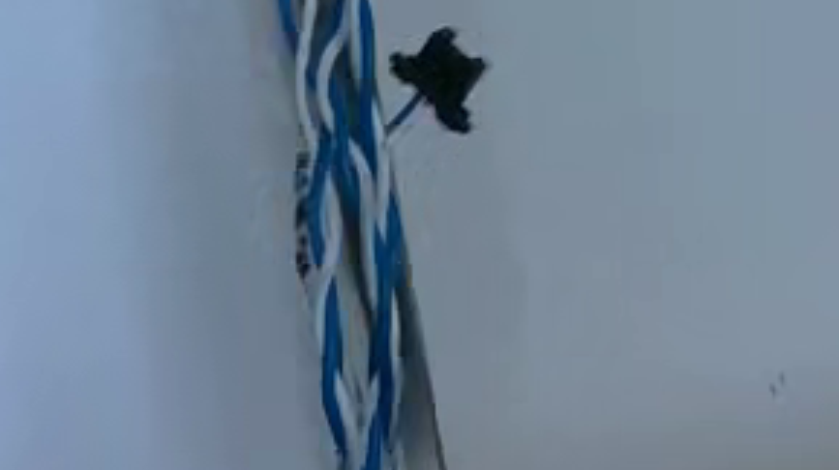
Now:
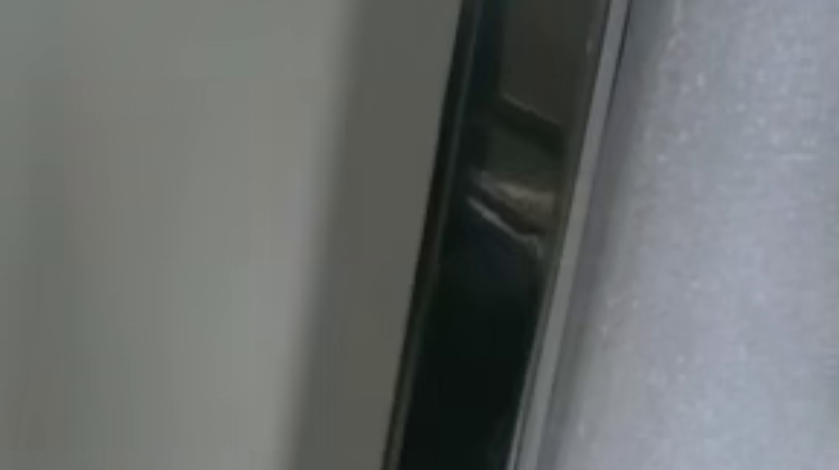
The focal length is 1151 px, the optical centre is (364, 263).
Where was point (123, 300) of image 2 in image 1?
out of view
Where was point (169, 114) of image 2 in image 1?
out of view
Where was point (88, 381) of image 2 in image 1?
out of view
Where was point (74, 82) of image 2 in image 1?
out of view
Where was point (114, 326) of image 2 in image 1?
out of view
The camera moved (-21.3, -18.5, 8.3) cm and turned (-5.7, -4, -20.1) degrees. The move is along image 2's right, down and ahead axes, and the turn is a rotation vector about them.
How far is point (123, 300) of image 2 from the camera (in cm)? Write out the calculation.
In image 1: out of view, so can't triangulate
Estimated depth ~ 13.0 cm
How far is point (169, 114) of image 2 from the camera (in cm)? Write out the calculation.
In image 1: out of view, so can't triangulate
Estimated depth ~ 12.4 cm
